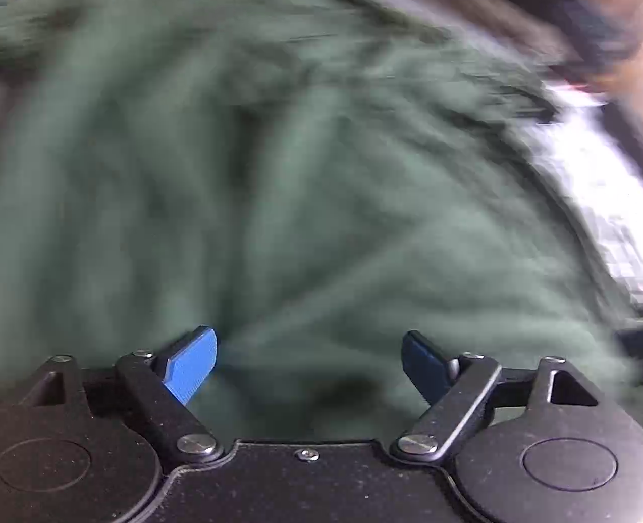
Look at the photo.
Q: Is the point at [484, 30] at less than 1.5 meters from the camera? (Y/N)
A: Y
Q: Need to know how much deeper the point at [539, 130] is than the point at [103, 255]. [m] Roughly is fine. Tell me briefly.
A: Approximately 0.25 meters.
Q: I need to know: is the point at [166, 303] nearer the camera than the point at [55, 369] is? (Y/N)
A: N
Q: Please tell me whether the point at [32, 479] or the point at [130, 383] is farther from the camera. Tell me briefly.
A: My answer is the point at [130, 383].
